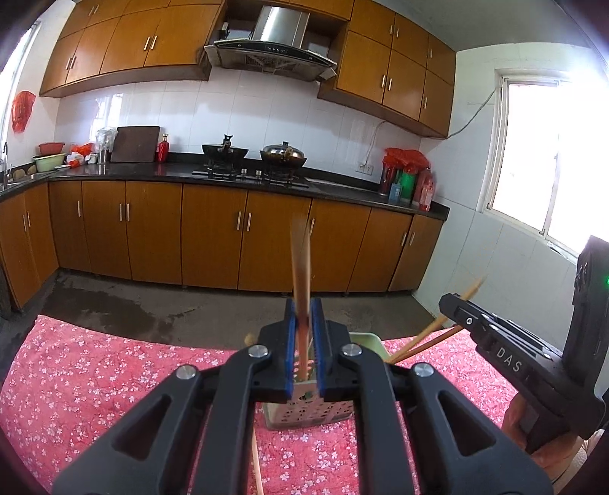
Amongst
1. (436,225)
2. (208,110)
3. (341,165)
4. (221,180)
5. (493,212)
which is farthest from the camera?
(341,165)

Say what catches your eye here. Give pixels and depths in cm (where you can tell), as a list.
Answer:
- pink floral cloth (95,381)
- perforated metal utensil holder (305,413): 24.1 cm
- dark counter (152,170)
- wooden chopstick (301,267)
- pale green container (367,341)

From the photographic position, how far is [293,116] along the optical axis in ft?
5.366

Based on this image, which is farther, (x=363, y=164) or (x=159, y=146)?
(x=363, y=164)

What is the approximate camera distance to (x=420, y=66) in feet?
4.247

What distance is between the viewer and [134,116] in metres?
1.285

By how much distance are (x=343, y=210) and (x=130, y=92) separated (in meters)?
1.977

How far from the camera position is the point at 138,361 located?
10.88 inches

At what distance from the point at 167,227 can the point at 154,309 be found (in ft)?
1.683

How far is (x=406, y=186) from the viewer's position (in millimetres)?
1854

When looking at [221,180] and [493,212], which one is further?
[493,212]

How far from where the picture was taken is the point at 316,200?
1.375m

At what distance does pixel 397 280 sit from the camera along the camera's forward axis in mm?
1824

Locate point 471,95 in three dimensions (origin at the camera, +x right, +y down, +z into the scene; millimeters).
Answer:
(1421, -1289, 1260)

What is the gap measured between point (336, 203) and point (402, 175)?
0.885m

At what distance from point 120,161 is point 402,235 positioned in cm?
227.4

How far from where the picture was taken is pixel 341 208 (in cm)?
143.3

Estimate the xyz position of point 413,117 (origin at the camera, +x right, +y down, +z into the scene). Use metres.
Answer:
(0.868, -1.032, 1.485)
